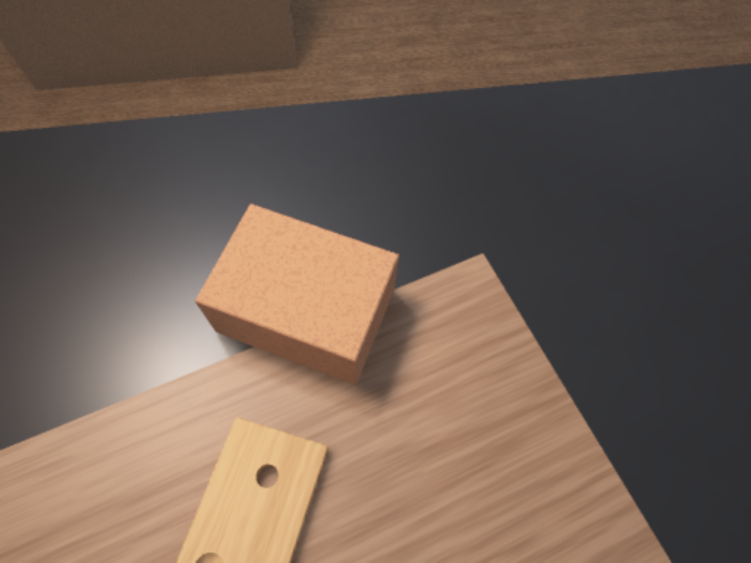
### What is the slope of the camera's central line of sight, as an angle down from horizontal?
~64°

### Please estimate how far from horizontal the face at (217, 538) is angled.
~0°

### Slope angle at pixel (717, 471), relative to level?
~0°

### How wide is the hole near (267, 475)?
~1 centimeter

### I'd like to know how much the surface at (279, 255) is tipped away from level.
~0°

